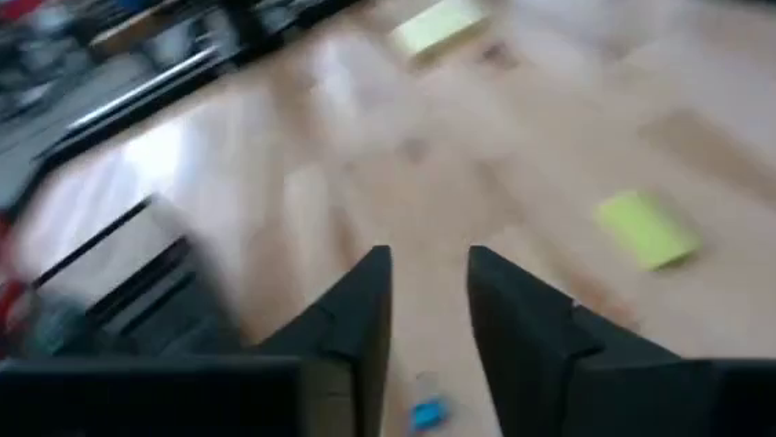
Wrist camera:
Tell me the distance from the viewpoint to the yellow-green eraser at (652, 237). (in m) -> 0.217m
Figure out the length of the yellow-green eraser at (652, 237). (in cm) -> 4.7cm
